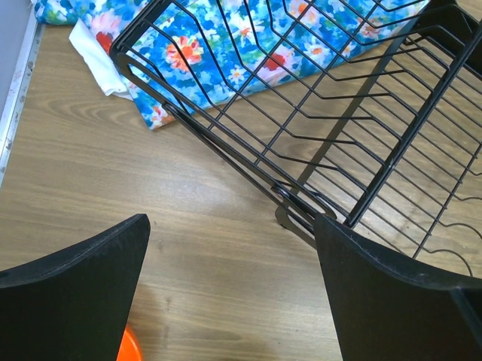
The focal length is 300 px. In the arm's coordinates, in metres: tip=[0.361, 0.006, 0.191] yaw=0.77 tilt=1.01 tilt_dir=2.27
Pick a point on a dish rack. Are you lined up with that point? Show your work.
Dish rack: pixel (334, 159)
Spot straight below the gripper: (218, 221)
Gap right in the image ≈ 0.132 m
Gap up in the image ≈ 0.070 m
Image right, in the arm's axes = (cos(yaw), sin(yaw)) = (cos(0.77), sin(0.77)) = (0.718, 0.696)
Image up, in the arm's axes = (-sin(yaw), cos(yaw)) = (-0.696, 0.718)
Move = gap right * image right + gap up * image up = 0.132 * (0.718, 0.696) + 0.070 * (-0.696, 0.718) = (0.046, 0.142) m
Target = tip + move = (0.361, 0.006) + (0.046, 0.142) = (0.407, 0.148) m
Length of the move = sqrt(0.046^2 + 0.142^2) = 0.149 m
Lined up (within 0.02 m)? 0.149 >= 0.02, so no
